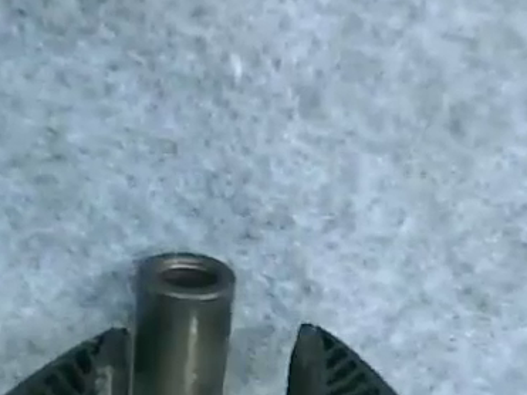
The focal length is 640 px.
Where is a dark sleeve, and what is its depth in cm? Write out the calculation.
Position in the image: (183, 351)
Opposite edges: (135, 349), (228, 352)
Apparent size = sqrt((228 - 135)^2 + (352 - 349)^2) = 93 px
Actual size: about 1.6 cm
Depth = focal length * actual size / apparent size = 640 * 1.6 / 93 = 11.0 cm
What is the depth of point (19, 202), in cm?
11.5
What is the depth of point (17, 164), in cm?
11.3
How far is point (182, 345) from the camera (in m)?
0.106
